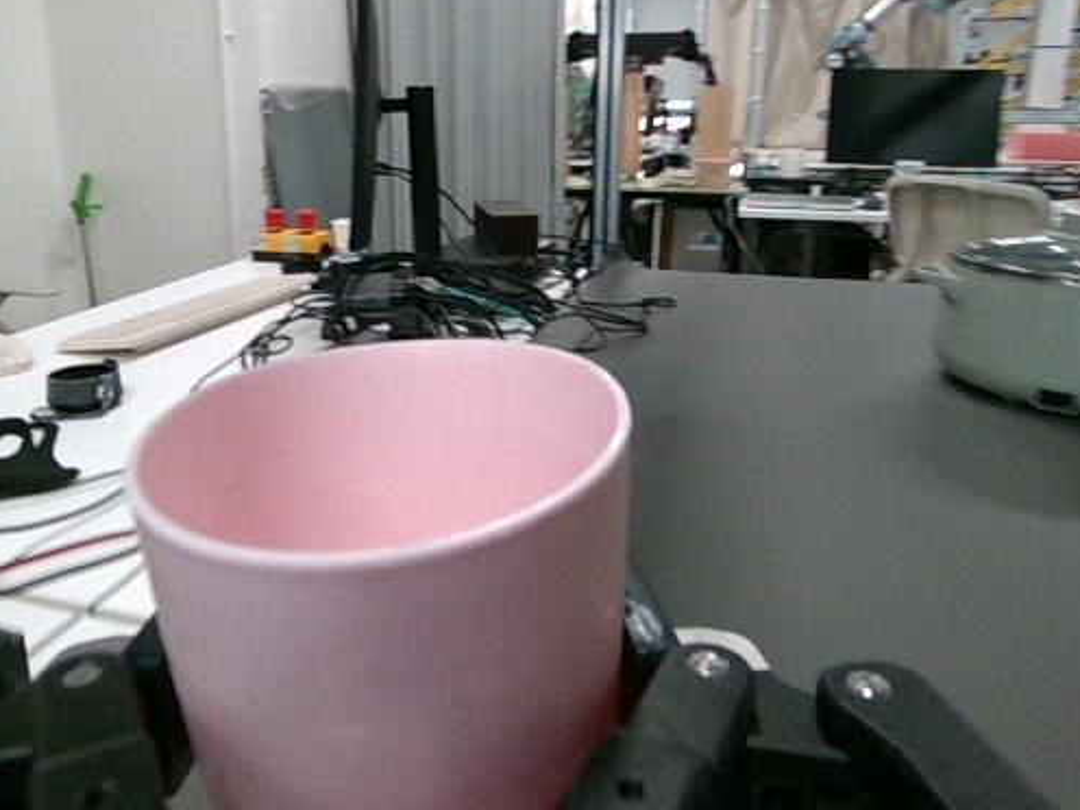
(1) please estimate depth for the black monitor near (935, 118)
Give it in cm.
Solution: About 279.5 centimetres
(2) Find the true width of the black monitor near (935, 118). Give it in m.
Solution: About 0.293 metres
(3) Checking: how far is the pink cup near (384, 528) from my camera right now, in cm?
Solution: About 15.0 centimetres
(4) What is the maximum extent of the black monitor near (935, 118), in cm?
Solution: About 55.3 centimetres
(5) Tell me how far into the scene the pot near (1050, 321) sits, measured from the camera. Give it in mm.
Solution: About 807 millimetres
